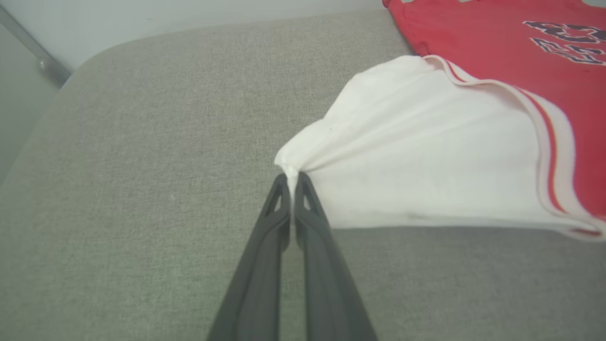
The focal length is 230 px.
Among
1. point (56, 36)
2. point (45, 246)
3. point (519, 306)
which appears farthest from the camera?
point (56, 36)

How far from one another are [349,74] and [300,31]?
0.108 metres

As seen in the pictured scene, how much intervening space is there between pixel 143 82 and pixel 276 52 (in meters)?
0.153

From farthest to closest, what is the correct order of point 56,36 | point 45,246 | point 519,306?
point 56,36
point 45,246
point 519,306

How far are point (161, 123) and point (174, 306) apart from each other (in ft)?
0.512

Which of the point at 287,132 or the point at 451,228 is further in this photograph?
the point at 287,132

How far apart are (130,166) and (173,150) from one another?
0.038 metres

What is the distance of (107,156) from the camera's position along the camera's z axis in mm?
200

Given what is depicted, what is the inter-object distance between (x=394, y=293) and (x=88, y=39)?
726mm

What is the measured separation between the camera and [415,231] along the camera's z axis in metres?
0.153

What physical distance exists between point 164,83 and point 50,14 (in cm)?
46.1

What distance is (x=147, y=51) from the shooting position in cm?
28.8

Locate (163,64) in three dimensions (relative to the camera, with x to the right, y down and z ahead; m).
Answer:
(-0.166, -0.126, 0.266)

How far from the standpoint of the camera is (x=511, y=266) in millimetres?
141

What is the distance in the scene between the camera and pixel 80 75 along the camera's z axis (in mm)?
279

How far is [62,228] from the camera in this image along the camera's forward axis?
0.565 feet

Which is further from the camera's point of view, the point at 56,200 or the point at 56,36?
the point at 56,36

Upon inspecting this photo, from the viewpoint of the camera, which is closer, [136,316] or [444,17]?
[136,316]

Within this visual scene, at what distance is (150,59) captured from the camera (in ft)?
0.906

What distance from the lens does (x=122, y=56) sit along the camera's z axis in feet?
0.947

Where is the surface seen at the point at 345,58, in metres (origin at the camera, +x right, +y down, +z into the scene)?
(0.045, -0.120, 0.243)

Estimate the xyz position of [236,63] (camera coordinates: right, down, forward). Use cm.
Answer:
(-7.5, -11.9, 25.3)

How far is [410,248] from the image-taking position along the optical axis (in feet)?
0.486
